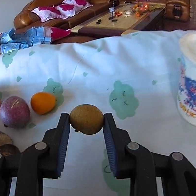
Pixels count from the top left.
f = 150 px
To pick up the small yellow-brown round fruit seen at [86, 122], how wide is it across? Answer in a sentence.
The real-world width of the small yellow-brown round fruit seen at [86, 122] is close to 27 mm.
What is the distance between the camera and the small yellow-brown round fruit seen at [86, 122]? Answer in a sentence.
From the lens, the small yellow-brown round fruit seen at [86, 122] is about 109 mm away.
